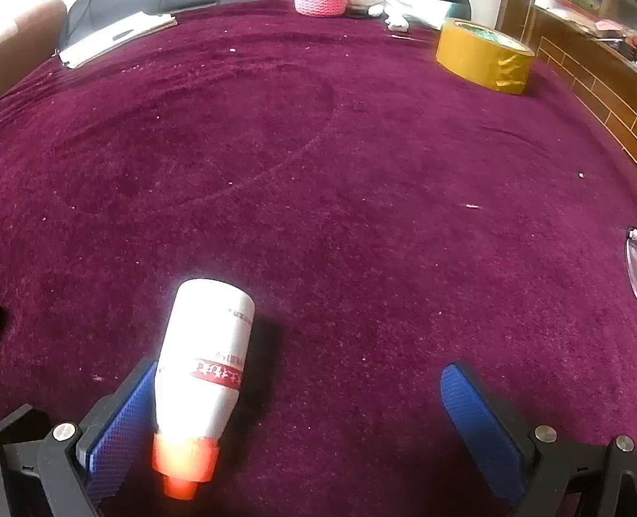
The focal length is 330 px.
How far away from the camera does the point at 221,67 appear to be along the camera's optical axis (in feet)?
0.873

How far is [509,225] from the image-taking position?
0.525ft

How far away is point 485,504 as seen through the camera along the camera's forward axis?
0.082 m

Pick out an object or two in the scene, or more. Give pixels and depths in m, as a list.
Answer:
- tape roll (483, 55): 0.250 m

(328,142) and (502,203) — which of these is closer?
(502,203)

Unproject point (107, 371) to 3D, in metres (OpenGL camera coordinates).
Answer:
(-0.083, -0.045, -0.106)

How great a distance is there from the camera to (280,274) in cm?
13.6

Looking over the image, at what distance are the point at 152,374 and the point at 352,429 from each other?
69 millimetres

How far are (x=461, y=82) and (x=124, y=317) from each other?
1.103 ft

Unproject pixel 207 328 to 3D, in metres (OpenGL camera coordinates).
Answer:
(-0.033, -0.021, -0.092)

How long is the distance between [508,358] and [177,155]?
0.681 ft

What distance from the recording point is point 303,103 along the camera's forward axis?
222 mm

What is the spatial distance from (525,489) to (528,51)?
0.383 m

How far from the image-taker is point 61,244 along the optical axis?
5.58 inches

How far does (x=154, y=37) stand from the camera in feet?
1.215

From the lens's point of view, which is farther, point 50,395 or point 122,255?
point 122,255

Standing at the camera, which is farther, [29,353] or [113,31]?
[113,31]

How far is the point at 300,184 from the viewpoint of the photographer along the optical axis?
169mm
